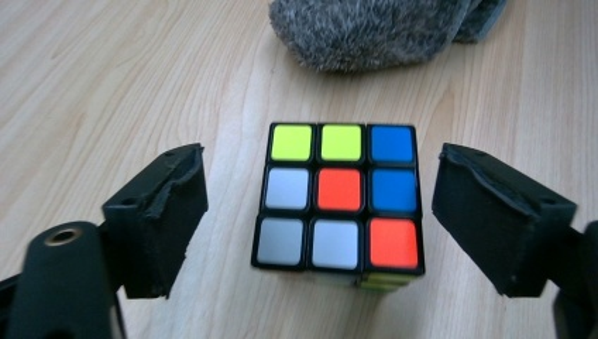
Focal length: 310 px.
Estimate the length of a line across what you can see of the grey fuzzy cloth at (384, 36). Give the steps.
True span ~ 13.1 cm
Edge pixels: (278, 36), (484, 36)
Apparent span = 484 - 278 = 206 px
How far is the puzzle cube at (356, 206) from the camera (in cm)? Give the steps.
True span ~ 4.8 cm
Edge pixels: (260, 203), (421, 208)
Apparent span = sqrt((421 - 260)**2 + (208 - 203)**2) = 161 px
Distance from the camera = focal length * true span / apparent span = 310 * 4.8 / 161 = 9.2 cm
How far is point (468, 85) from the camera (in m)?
0.187
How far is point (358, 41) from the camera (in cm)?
17.2
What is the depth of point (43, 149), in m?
0.205
